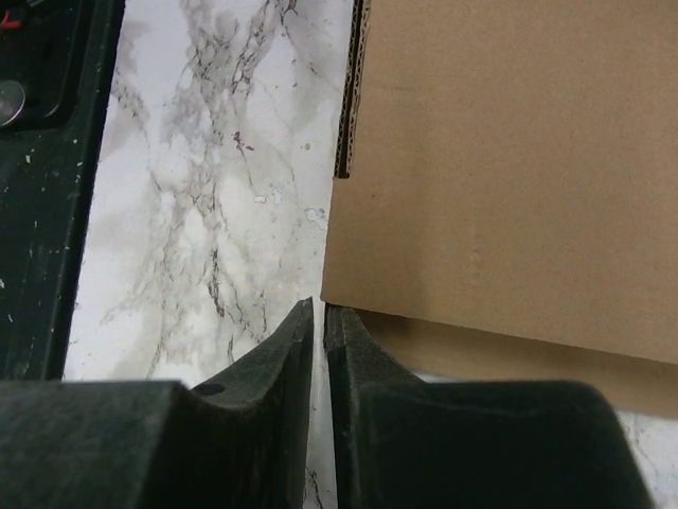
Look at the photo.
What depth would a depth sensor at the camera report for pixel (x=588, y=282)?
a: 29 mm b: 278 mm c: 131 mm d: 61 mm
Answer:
c
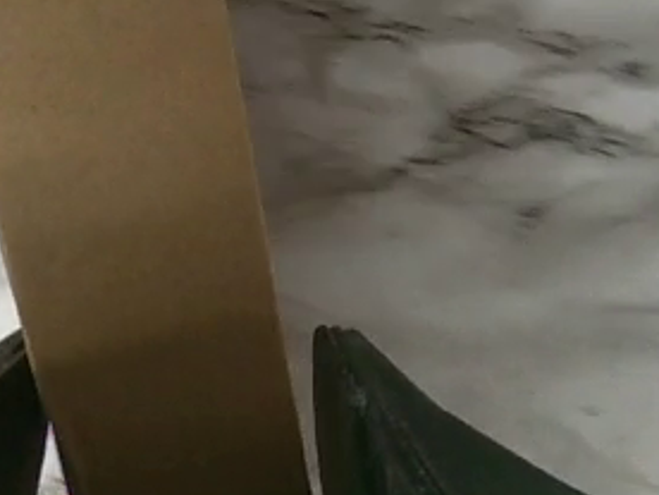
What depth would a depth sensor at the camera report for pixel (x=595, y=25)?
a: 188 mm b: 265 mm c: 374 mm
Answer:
a
